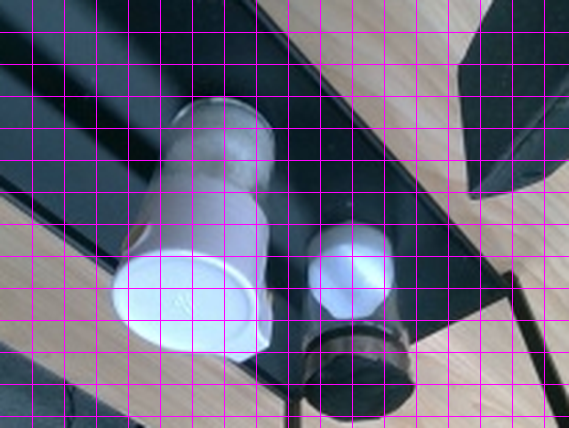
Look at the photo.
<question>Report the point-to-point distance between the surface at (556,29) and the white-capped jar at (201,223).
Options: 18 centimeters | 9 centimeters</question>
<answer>18 centimeters</answer>
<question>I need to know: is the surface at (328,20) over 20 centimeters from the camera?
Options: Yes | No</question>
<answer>Yes</answer>
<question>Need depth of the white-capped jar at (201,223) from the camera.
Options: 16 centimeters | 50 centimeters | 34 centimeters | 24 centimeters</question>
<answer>24 centimeters</answer>
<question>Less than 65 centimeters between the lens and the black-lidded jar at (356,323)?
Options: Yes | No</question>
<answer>Yes</answer>
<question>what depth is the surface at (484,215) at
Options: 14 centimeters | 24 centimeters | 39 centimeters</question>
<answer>39 centimeters</answer>
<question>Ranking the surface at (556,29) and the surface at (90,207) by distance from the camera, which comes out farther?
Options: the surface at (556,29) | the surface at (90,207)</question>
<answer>the surface at (90,207)</answer>
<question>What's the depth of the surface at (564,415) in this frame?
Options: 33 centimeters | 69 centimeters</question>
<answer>33 centimeters</answer>
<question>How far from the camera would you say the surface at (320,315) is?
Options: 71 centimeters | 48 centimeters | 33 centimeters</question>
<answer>33 centimeters</answer>
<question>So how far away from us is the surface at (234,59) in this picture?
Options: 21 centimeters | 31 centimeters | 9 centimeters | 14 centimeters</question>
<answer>31 centimeters</answer>
